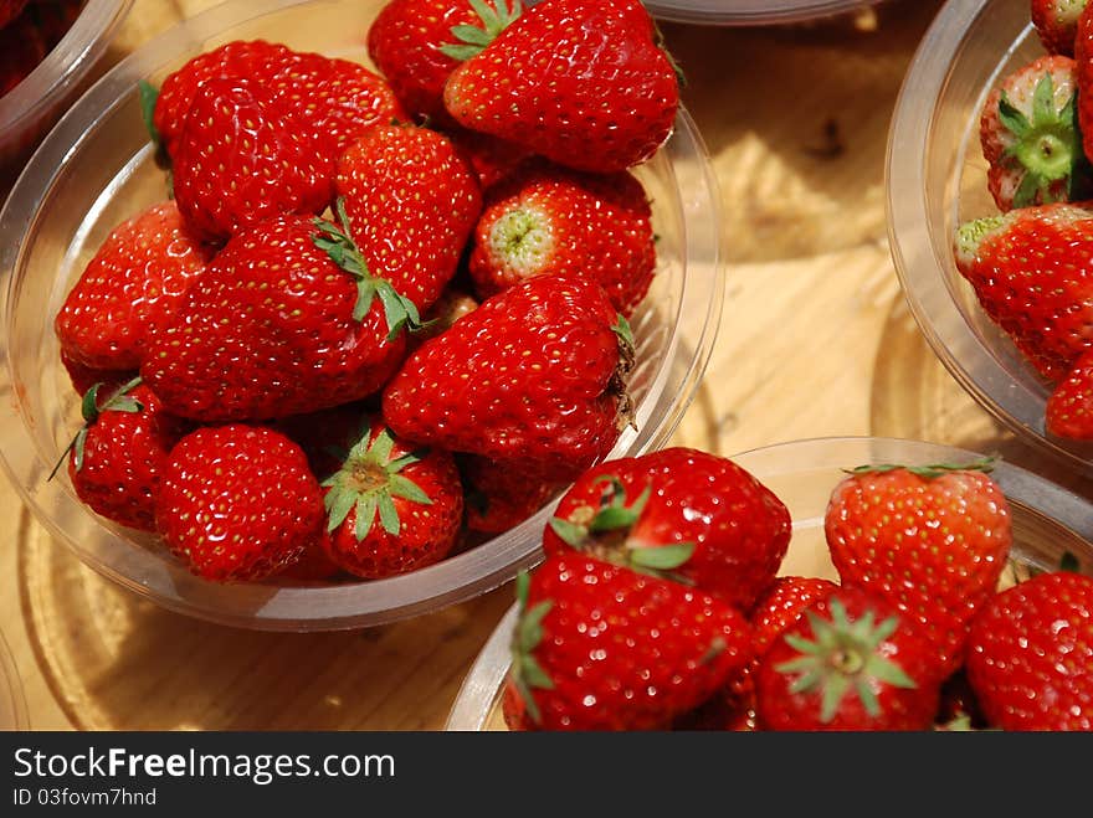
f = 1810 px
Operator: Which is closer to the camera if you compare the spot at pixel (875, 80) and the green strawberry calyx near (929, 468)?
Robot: The green strawberry calyx near (929, 468).
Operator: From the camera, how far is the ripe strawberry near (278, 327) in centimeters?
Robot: 33.0 centimetres.
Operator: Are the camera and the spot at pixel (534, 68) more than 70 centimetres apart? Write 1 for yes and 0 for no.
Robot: 0
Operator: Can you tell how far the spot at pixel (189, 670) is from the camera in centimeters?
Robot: 38.9 centimetres.
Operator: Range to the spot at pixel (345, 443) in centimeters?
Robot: 35.3 centimetres.
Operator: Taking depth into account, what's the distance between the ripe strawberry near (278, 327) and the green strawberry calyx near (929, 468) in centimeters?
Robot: 12.0 centimetres.
